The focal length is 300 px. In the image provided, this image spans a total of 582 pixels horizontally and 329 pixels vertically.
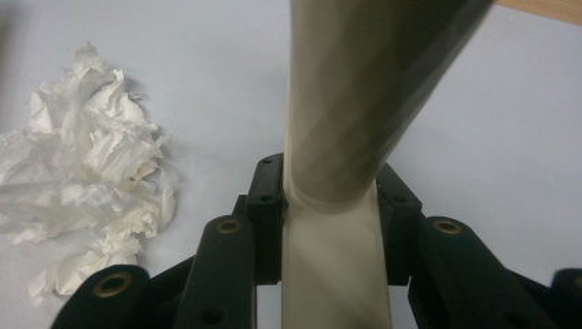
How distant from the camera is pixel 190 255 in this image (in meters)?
0.162

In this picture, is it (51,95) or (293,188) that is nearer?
(293,188)

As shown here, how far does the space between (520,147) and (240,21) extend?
0.223 m

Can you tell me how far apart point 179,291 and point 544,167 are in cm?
21.7

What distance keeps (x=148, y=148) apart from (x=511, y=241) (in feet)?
0.686

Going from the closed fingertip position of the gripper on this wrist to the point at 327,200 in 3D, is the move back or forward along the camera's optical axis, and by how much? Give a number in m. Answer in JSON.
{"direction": "back", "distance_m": 0.030}

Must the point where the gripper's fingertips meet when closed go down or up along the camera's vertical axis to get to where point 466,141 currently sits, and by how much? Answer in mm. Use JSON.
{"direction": "up", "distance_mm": 21}

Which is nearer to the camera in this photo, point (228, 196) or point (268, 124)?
point (228, 196)

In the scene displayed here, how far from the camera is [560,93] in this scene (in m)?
0.208

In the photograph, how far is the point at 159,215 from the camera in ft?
0.559

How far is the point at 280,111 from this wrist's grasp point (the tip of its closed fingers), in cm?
10.2

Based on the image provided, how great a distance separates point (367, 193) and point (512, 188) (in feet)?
0.470

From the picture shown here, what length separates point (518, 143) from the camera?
19.0 cm

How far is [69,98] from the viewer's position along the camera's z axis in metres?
0.188

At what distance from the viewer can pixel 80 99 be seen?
0.632 feet

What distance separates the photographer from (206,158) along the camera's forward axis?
188 millimetres

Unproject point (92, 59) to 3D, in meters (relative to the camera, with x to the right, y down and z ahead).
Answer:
(-0.134, -0.071, 0.200)

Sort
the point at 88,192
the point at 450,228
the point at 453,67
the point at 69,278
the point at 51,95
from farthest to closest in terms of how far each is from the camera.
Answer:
the point at 453,67
the point at 51,95
the point at 69,278
the point at 88,192
the point at 450,228

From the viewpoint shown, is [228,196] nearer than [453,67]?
Yes

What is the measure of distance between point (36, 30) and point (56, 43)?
0.026 m

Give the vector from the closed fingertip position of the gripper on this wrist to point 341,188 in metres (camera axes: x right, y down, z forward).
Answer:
(0.004, 0.000, -0.037)

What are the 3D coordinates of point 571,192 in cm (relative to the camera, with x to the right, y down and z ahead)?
(16.6, 1.7, 17.5)

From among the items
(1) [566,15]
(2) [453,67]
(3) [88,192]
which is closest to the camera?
(3) [88,192]

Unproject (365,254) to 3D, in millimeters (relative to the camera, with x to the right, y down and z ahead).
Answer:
(19, 23, 75)

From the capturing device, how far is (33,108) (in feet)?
0.598

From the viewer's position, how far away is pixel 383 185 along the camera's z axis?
0.085 m

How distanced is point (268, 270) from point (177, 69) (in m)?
0.189
